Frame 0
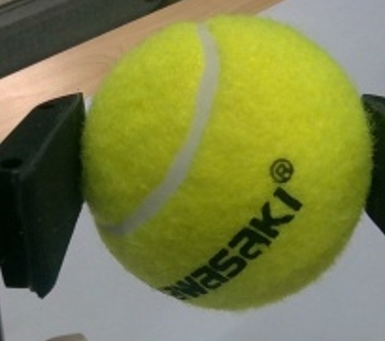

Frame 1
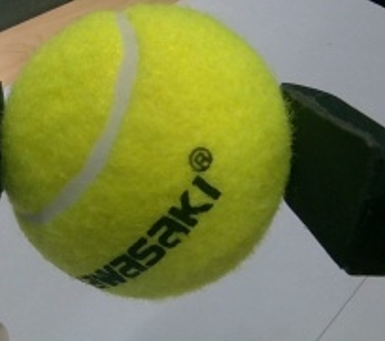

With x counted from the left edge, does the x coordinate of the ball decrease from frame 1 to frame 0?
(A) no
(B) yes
(A)

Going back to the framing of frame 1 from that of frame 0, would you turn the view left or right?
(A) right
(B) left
(A)

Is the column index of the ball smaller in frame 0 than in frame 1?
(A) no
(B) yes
(A)

